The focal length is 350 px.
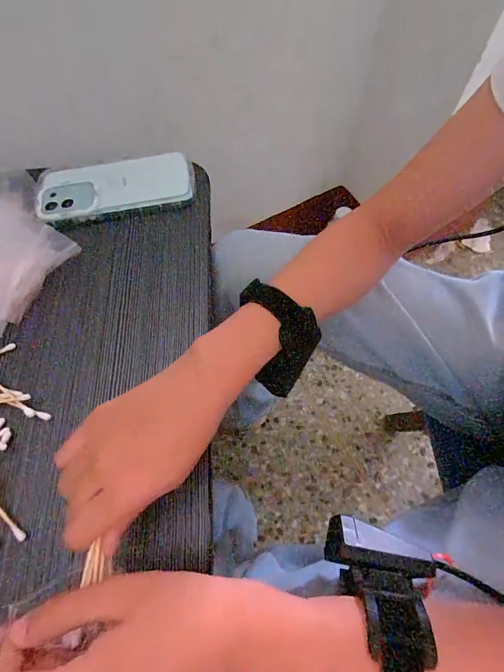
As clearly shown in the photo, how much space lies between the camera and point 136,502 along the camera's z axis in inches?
8.13

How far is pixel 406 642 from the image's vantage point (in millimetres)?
197

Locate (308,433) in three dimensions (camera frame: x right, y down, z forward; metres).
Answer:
(0.122, 0.209, 0.755)

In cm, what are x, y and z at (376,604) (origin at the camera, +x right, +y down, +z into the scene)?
(7.6, 16.5, 21.7)

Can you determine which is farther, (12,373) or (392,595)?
(12,373)

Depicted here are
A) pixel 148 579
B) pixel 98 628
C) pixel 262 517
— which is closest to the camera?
pixel 98 628

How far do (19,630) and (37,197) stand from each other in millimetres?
368

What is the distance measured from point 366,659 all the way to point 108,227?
0.399 metres

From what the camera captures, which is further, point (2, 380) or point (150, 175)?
point (150, 175)

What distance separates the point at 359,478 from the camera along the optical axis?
71.3cm

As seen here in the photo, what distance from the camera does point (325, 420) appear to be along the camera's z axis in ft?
2.509

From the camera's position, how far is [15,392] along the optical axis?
29.4 cm

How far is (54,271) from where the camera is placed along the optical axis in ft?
1.115

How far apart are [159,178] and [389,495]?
688 millimetres

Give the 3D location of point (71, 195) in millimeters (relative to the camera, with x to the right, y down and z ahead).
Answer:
(-191, -150, 374)

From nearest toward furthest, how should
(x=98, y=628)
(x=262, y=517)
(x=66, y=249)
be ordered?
(x=98, y=628) < (x=66, y=249) < (x=262, y=517)

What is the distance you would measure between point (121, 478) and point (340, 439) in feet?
2.020

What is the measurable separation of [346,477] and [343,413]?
0.131 m

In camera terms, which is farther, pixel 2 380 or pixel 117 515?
pixel 2 380

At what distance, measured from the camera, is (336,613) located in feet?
0.692

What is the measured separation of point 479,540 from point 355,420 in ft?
1.525

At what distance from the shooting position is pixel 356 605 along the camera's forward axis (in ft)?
0.713

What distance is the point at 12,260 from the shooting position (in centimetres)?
33.0
